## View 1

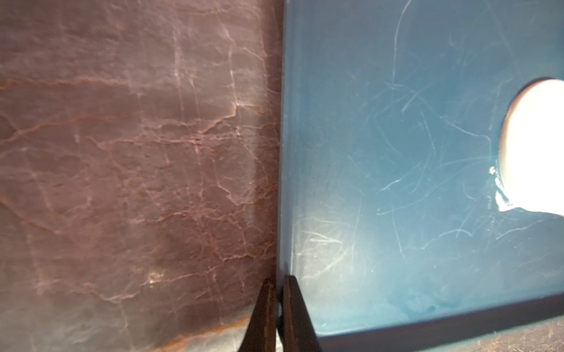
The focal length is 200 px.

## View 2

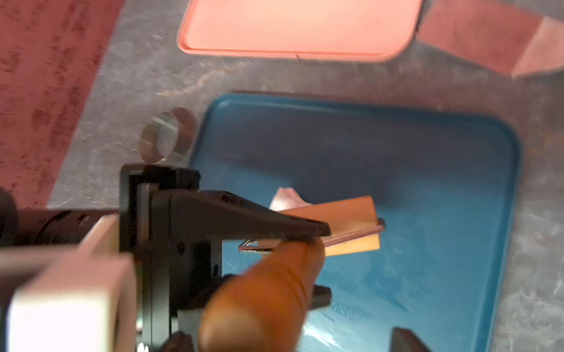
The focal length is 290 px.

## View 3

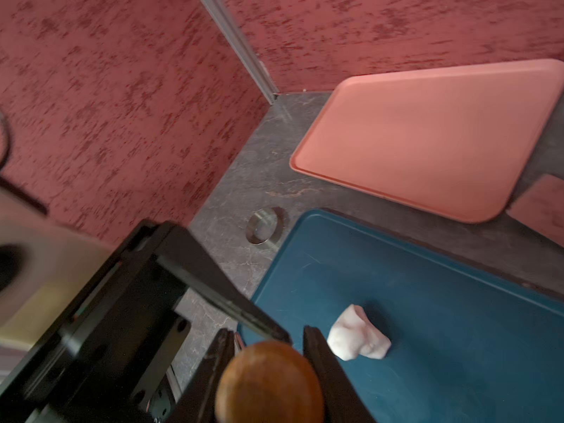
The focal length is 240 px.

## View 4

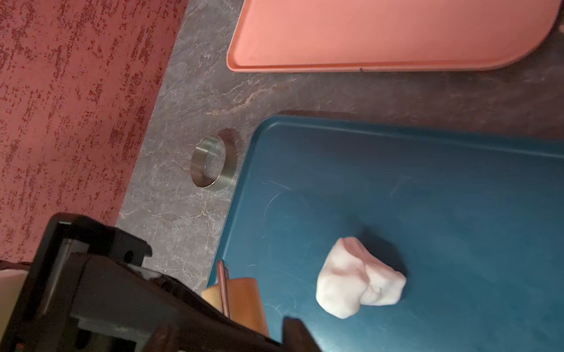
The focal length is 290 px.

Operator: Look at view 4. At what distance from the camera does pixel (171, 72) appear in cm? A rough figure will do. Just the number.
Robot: 62
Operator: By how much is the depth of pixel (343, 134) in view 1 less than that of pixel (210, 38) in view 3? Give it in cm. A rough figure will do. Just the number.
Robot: 56
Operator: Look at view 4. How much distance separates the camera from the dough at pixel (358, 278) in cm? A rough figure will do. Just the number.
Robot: 25
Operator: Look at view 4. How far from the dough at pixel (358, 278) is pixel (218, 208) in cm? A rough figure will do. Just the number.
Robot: 24
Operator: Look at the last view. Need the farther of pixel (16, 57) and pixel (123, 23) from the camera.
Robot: pixel (123, 23)
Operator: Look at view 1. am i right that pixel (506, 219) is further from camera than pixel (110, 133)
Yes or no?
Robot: Yes.
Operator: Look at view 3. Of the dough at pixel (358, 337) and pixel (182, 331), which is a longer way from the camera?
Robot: dough at pixel (358, 337)
